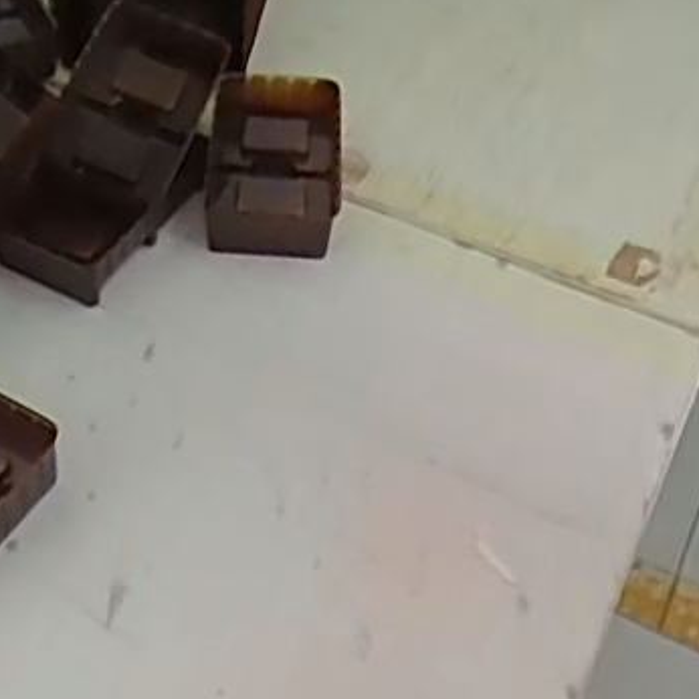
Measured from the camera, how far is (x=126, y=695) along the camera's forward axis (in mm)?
362

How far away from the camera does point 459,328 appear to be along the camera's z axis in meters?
0.470

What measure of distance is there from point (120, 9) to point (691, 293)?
0.279m

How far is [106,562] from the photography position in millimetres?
388

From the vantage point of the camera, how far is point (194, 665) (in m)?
0.370

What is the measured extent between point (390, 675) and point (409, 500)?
0.066m

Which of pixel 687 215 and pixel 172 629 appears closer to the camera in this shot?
pixel 172 629

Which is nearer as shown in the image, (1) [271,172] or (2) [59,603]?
(2) [59,603]

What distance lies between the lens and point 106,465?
41.5cm

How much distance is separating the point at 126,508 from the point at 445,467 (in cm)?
11.8

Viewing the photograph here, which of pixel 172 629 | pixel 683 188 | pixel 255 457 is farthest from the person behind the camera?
pixel 683 188

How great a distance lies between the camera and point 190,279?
0.479m

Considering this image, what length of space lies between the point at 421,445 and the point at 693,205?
20.0 centimetres

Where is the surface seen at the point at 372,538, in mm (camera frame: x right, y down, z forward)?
(8, 66, 404)

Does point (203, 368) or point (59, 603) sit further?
point (203, 368)

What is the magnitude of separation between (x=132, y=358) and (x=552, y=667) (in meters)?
0.195

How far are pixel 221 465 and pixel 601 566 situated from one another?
0.456 feet

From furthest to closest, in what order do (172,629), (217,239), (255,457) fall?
(217,239) > (255,457) > (172,629)

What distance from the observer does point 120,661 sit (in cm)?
36.9

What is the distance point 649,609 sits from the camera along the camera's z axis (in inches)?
48.61

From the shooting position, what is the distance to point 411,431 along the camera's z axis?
1.433 feet

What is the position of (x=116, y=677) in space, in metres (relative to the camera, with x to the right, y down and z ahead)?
(-0.075, 0.105, 0.365)

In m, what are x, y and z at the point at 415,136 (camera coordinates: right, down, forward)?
(0.032, -0.106, 0.567)
